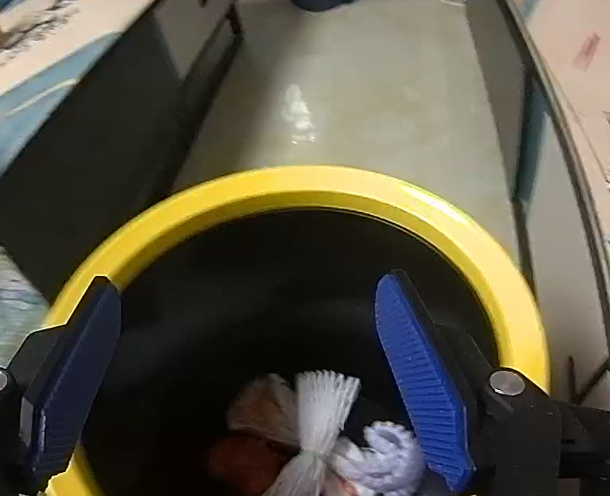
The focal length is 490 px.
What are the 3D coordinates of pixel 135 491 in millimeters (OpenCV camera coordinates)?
(-96, 153, 262)

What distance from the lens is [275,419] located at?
423mm

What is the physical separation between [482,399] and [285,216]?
0.854 ft

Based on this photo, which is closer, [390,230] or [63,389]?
[63,389]

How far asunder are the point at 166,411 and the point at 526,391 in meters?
0.337

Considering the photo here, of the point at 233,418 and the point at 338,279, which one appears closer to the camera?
the point at 338,279

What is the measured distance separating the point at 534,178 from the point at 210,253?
0.474 m

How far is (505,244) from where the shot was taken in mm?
871

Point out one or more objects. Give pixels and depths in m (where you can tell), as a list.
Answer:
- red plastic bag (247, 462): 0.409 m
- white foam net (312, 424)

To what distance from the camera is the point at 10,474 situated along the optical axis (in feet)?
0.196

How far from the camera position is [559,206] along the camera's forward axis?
489mm

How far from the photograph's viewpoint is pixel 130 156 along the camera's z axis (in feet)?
3.053

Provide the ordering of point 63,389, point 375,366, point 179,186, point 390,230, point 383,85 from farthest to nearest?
point 383,85
point 179,186
point 375,366
point 390,230
point 63,389

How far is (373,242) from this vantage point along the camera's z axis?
32.6cm

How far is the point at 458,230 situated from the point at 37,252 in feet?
2.063

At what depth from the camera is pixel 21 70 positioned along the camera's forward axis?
795 millimetres

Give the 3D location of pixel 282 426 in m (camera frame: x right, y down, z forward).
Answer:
(-0.016, 0.161, 0.422)

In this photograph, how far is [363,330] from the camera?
1.289ft
